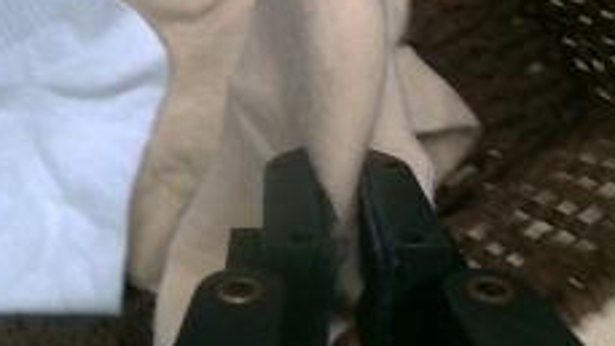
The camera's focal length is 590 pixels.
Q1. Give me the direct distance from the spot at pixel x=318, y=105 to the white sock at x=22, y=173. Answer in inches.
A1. 5.8 in

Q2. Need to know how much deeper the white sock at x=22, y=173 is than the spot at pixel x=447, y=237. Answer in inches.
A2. 4.9 in

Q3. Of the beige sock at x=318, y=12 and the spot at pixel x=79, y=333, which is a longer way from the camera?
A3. the spot at pixel x=79, y=333

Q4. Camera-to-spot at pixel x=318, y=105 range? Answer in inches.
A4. 4.1 in

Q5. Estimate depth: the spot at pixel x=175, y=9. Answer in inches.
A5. 8.0 in

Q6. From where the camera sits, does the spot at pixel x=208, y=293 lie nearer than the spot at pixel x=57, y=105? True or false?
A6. true

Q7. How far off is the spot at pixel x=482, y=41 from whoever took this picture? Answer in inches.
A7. 10.6 in

